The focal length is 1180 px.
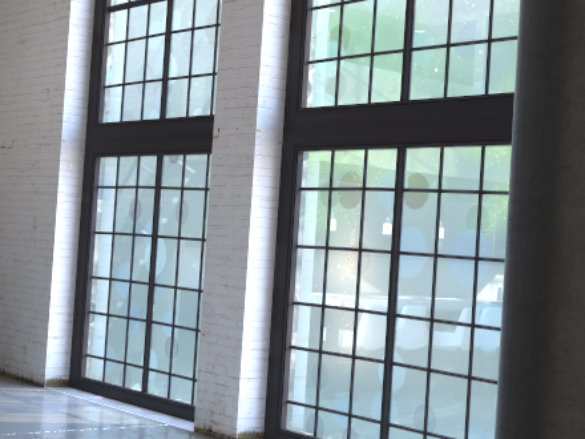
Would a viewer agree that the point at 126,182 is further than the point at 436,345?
Yes

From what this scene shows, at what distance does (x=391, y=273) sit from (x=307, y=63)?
184 cm

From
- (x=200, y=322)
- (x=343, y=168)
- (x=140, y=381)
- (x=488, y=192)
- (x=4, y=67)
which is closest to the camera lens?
(x=488, y=192)

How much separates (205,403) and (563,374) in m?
4.67

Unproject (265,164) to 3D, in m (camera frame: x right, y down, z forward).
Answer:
(-0.20, -0.41, 8.84)

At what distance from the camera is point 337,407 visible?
8373 mm

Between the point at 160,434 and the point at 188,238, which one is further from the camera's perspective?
the point at 188,238

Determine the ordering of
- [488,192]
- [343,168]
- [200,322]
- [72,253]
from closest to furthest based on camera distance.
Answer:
[488,192], [343,168], [200,322], [72,253]

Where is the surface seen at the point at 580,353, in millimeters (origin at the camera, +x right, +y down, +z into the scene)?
(1173, 544, 4806)

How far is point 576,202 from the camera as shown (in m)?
4.82

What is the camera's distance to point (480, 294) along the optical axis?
7.40m

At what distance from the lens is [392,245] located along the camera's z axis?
799 cm

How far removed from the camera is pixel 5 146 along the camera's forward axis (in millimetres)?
12026

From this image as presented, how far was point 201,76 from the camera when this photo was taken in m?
9.94

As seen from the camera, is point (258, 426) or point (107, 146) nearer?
point (258, 426)

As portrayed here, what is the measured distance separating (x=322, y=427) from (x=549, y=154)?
411cm

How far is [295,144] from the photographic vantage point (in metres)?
8.82

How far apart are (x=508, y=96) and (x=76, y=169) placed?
524cm

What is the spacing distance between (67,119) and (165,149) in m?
1.45

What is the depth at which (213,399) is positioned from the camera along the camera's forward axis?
8985mm

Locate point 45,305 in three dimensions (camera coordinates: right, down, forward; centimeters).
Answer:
(-233, 81, 1115)

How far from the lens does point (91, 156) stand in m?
11.2

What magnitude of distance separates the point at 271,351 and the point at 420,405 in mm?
1529
